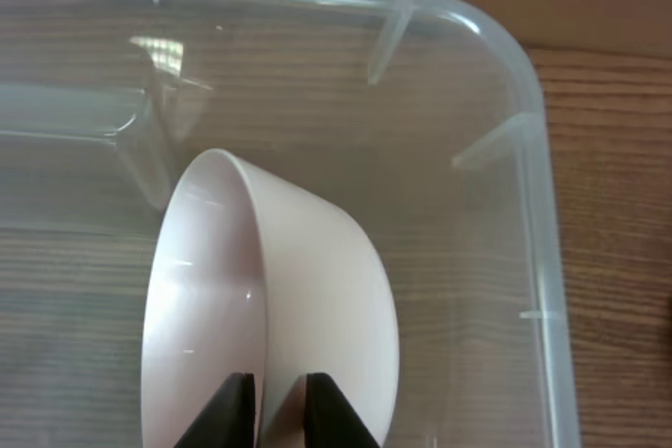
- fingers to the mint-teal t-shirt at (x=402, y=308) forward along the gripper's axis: not in frame
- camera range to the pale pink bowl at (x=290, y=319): 0.099 metres
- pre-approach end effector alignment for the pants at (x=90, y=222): no pants visible
